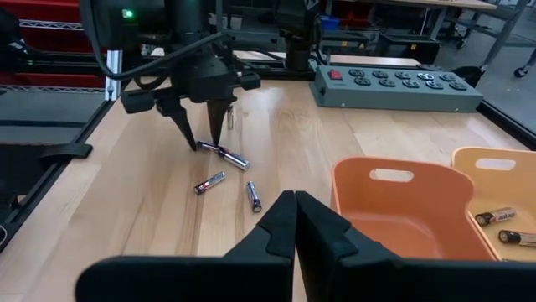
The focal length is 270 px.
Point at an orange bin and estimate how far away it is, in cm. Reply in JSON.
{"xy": [400, 198], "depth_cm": 30.0}
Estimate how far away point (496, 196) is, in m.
0.34
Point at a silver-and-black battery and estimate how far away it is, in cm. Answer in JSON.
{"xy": [249, 187], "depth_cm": 33.5}
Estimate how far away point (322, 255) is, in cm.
6.8
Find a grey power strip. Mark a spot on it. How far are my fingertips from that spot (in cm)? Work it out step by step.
Where the fingertips would meet: at (295, 198), depth: about 10.9 cm
Grey power strip: at (354, 87), depth: about 51.0 cm
Ahead = object depth - fingertip depth = 51.0 - 10.9 = 40.1 cm
Right of the fingertips: about 15.0 cm
Down from the fingertips: about -14.1 cm
Distance = sqrt(ahead^2 + right^2 + down^2) = sqrt(40.1^2 + 15.0^2 + (-14.1)^2) = 45.1 cm
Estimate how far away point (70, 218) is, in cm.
29.0
